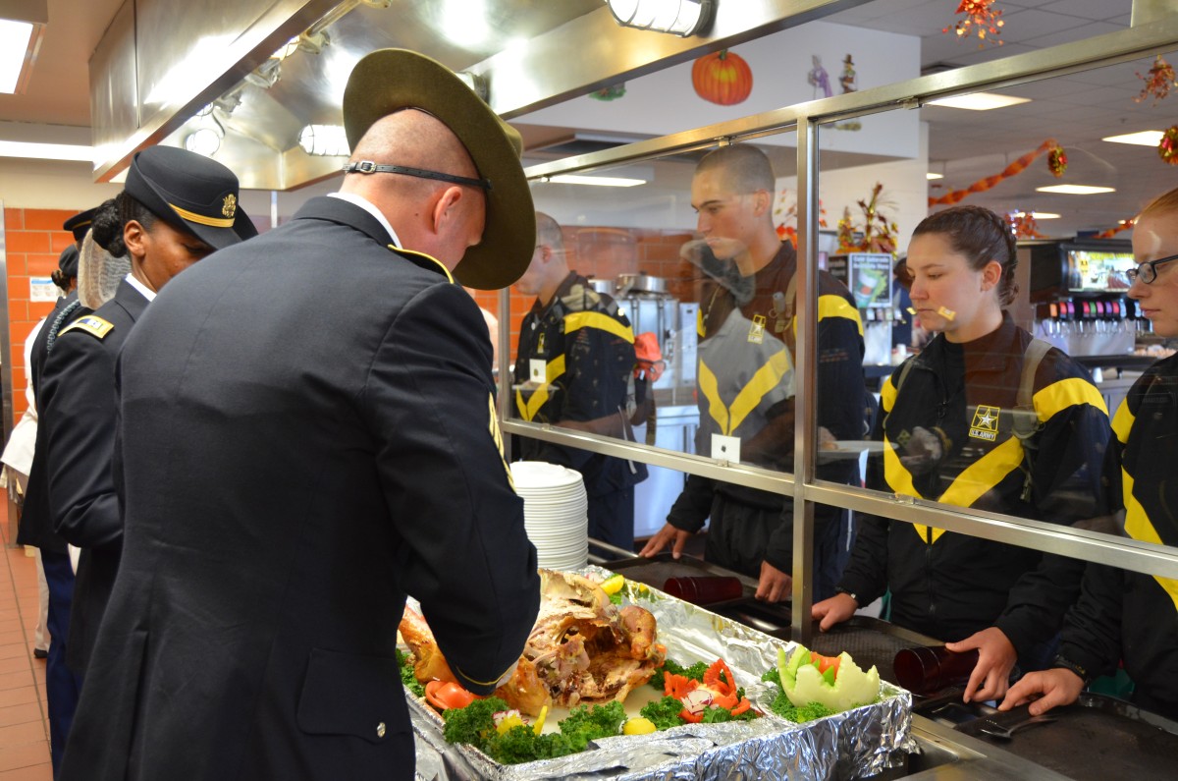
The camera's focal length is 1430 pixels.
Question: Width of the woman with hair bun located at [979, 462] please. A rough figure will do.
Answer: 0.4 meters

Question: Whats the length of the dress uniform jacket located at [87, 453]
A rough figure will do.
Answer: 0.7 meters

